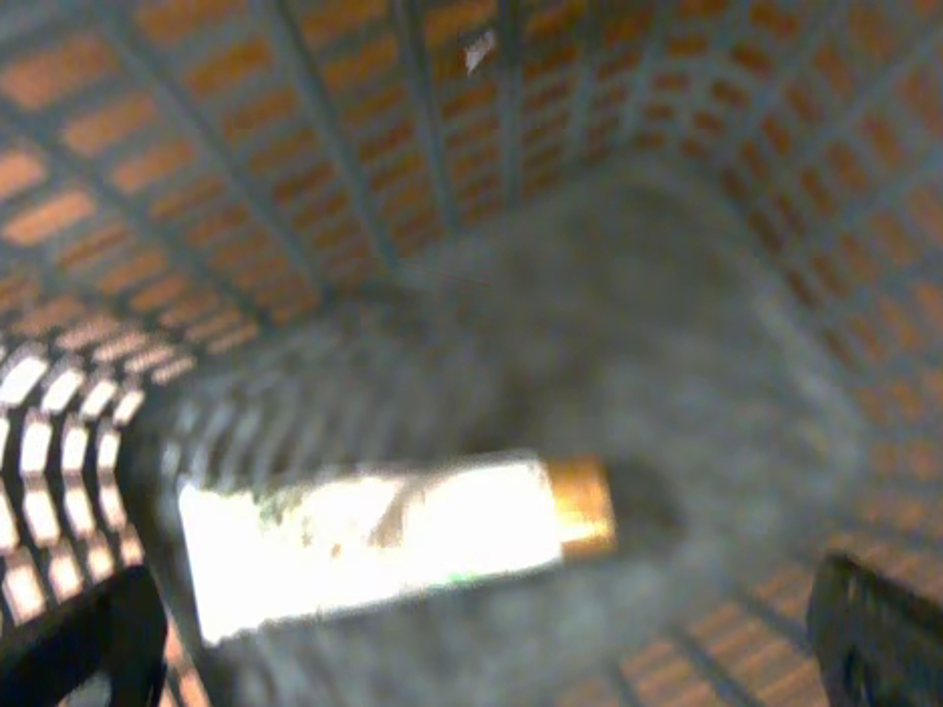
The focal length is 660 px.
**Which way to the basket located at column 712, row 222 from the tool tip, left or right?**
right

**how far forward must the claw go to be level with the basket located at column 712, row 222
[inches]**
11.5

